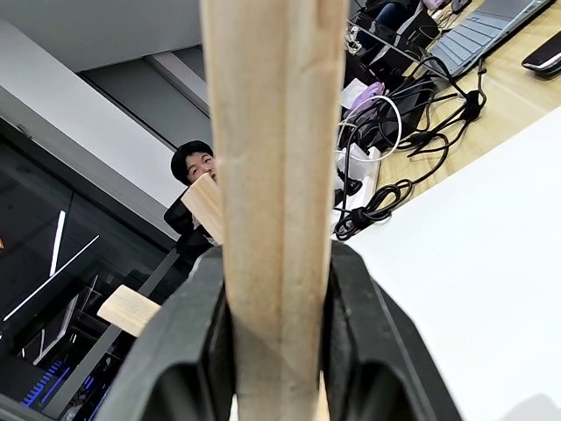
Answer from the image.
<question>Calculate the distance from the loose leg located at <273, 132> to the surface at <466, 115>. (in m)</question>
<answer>About 0.481 m.</answer>
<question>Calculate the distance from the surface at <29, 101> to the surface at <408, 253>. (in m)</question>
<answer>About 2.069 m.</answer>
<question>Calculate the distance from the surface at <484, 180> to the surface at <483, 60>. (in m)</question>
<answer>About 0.367 m.</answer>
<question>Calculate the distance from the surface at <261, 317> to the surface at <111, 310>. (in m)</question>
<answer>About 0.263 m.</answer>
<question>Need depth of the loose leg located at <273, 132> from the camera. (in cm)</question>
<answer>5.4 cm.</answer>
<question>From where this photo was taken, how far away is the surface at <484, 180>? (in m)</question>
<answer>It's roughly 0.295 m from the lens.</answer>
